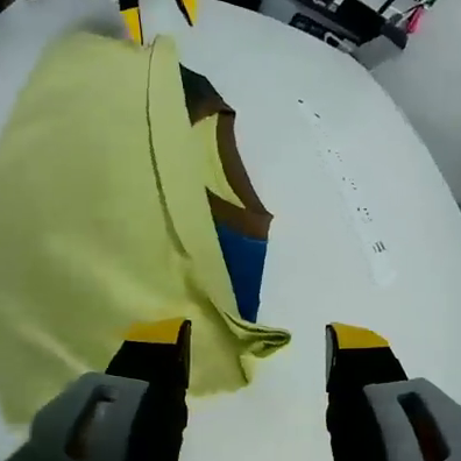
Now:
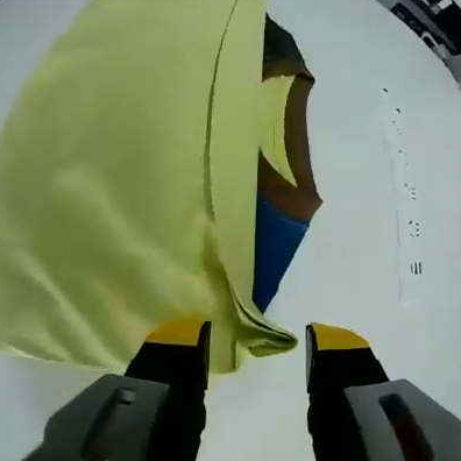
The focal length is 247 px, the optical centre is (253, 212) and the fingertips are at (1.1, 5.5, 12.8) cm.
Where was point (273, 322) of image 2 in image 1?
[265, 325]
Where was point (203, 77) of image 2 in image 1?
[140, 132]
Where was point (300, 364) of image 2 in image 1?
[319, 363]
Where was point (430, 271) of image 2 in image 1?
[395, 247]
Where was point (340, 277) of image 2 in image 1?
[312, 276]
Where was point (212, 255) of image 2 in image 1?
[194, 287]
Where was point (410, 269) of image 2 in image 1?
[373, 249]
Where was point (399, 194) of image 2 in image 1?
[341, 189]
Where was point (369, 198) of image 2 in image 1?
[314, 201]
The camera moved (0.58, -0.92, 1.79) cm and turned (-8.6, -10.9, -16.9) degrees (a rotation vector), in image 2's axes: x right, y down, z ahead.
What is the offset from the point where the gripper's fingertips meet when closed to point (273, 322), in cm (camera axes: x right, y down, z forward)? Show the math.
Match in image 1: (265, 325)
Lens distortion: too large to triangulate
Estimated depth ≈ 14.8 cm
Right of the camera ≈ 1.3 cm
Down from the camera ≈ 7.1 cm
Offset = (right, down, depth) − fingertips = (1.3, 7.1, 14.8) − (1.1, 5.5, 12.8) = (0.2, 1.6, 2.0) cm
Between the fingers? no
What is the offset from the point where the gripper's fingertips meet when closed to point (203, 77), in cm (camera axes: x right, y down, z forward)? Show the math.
Match in image 1: (140, 132)
Lens distortion: too large to triangulate
Estimated depth ≈ 15.9 cm
Right of the camera ≈ -3.7 cm
Down from the camera ≈ -9.9 cm
Offset = (right, down, depth) − fingertips = (-3.7, -9.9, 15.9) − (1.1, 5.5, 12.8) = (-4.8, -15.4, 3.1) cm
Between the fingers? no
